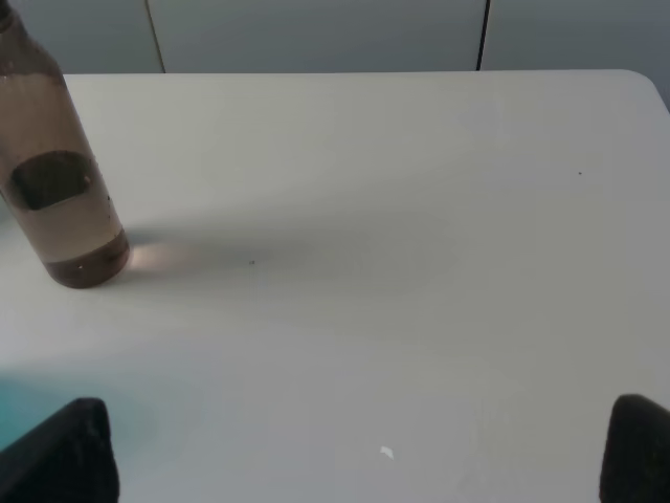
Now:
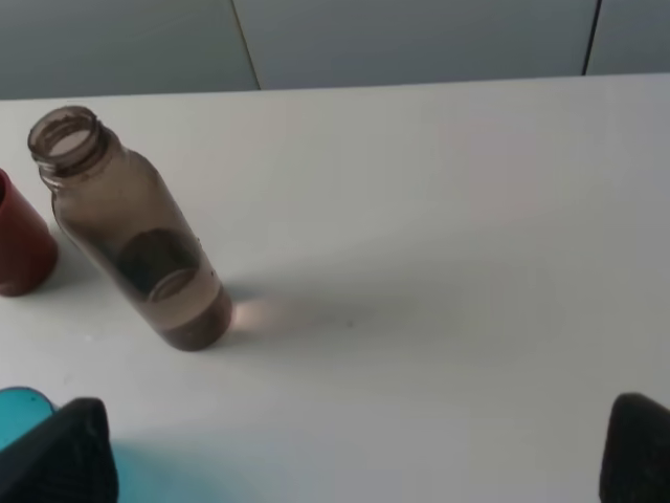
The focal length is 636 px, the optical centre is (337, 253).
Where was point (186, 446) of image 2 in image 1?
[71, 377]
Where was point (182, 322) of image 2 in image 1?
[73, 246]
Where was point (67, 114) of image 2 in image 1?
out of view
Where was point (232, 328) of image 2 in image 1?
[128, 268]
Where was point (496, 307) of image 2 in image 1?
[397, 244]
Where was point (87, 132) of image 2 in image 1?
out of view
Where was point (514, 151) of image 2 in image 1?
[413, 120]
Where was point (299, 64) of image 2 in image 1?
[211, 65]
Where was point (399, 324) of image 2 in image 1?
[303, 260]
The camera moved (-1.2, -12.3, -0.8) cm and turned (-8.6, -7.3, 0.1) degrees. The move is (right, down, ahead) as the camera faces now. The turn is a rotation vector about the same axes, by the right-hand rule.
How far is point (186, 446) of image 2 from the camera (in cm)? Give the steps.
Same point in image 1: (71, 377)
Lens distortion: small
With the camera's turn undone = (71, 377) rotated by (8.6, 7.3, -0.1) degrees = (166, 277)
Parallax in y = 277 - 446 = -169 px
Pixels from centre = 277 - 253 = 24 px
Depth = (focal length × move down - pixels from centre × move ahead) / parallax = (636 × (-12.3) - 24 × (-0.8)) / (-169) = (-7822.8 - (-19.2)) / (-169) = -7803.6 / (-169) = 46.2 cm
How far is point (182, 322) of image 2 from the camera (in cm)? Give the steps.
Same point in image 1: (73, 246)
Lens distortion: small
With the camera's turn undone = (73, 246) rotated by (8.6, 7.3, -0.1) degrees = (161, 152)
Parallax in y = 152 - 322 = -170 px
Pixels from centre = 152 - 253 = -101 px
Depth = (focal length × move down - pixels from centre × move ahead) / parallax = (636 × (-12.3) - (-101) × (-0.8)) / (-170) = (-7822.8 - 80.8) / (-170) = -7903.6 / (-170) = 46.5 cm
